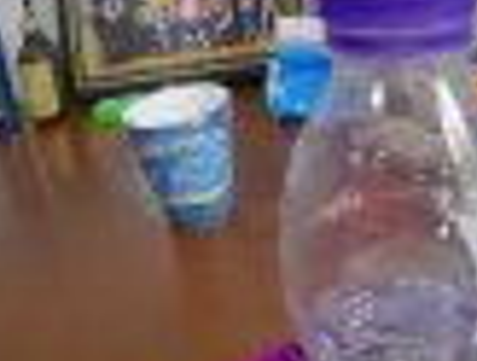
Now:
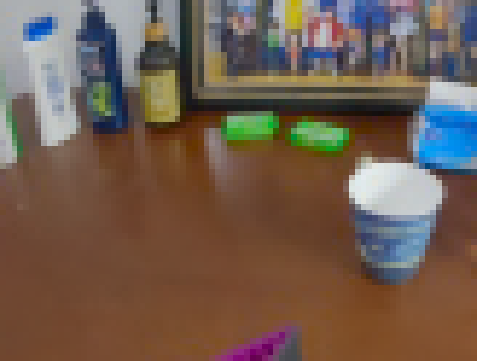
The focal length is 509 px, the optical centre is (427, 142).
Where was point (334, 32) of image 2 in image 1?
[199, 0]
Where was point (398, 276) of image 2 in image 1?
[201, 219]
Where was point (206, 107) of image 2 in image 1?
[88, 99]
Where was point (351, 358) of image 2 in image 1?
[118, 310]
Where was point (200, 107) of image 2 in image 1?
[83, 100]
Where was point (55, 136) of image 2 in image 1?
out of view
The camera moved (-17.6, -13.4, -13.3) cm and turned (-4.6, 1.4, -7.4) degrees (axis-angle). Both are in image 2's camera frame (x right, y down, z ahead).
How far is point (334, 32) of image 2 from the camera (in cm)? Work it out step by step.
In image 1: (199, 0)
Lens distortion: too large to triangulate
Estimated depth ≈ 79.5 cm
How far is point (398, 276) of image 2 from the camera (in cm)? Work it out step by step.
In image 1: (201, 219)
Lens distortion: too large to triangulate
Estimated depth ≈ 52.3 cm
